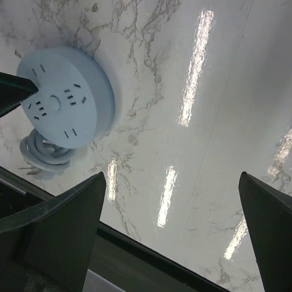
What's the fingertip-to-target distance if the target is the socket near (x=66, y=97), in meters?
About 0.144 meters.
